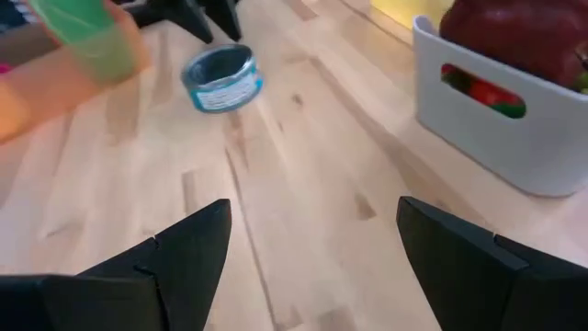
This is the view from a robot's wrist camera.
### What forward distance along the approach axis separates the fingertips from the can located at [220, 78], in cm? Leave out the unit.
22.3

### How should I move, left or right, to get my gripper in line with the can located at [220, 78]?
left

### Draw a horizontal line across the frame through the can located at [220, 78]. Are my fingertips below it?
yes

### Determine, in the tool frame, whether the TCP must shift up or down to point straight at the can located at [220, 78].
up

